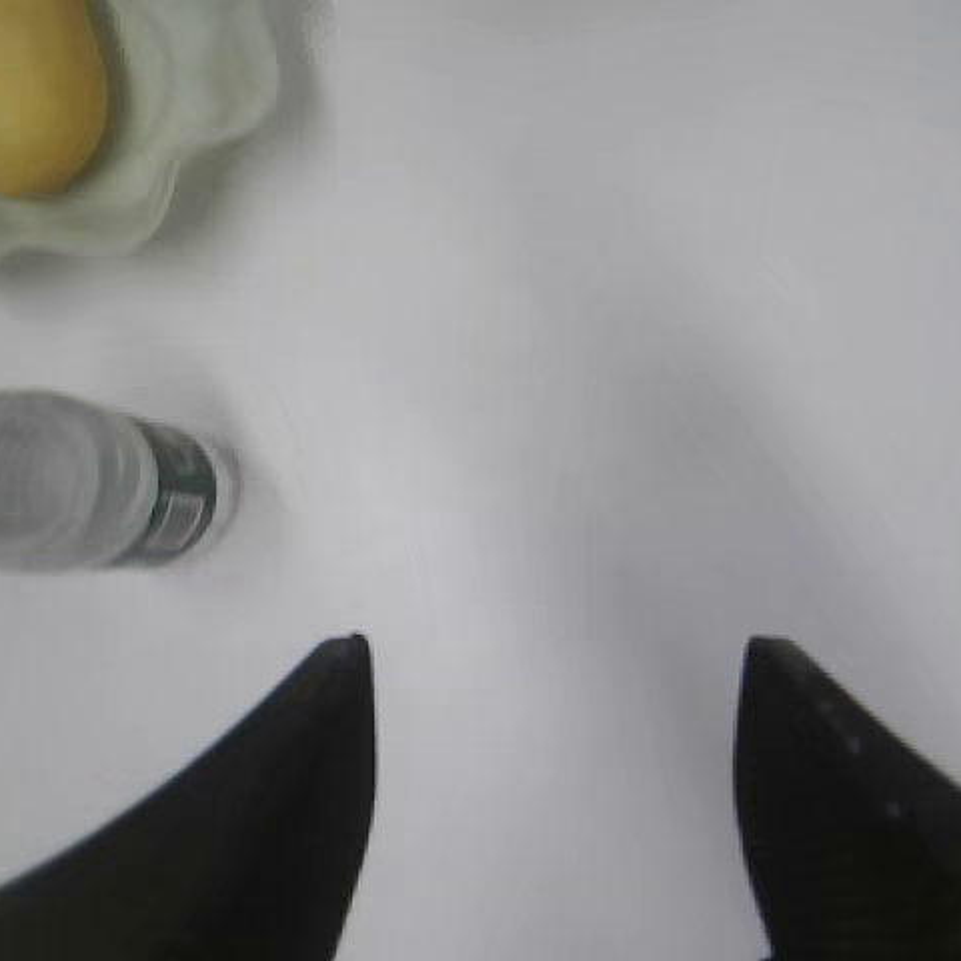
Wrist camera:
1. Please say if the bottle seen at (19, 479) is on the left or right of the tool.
I'm going with left.
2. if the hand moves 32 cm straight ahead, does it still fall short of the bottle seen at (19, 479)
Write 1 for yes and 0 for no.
0
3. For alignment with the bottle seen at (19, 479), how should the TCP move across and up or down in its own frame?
It's 14.8 cm left and 3.3 cm down in the gripper's frame.
